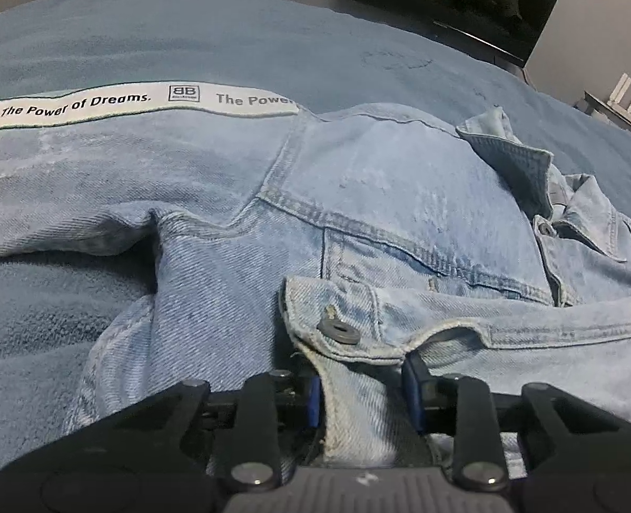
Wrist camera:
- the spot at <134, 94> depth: 25 cm
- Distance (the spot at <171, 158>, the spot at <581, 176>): 40 cm
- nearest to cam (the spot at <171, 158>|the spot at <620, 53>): The spot at <171, 158>
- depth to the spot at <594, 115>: 119 cm
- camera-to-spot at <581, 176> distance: 36 cm
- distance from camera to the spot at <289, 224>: 21 cm
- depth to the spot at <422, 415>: 10 cm
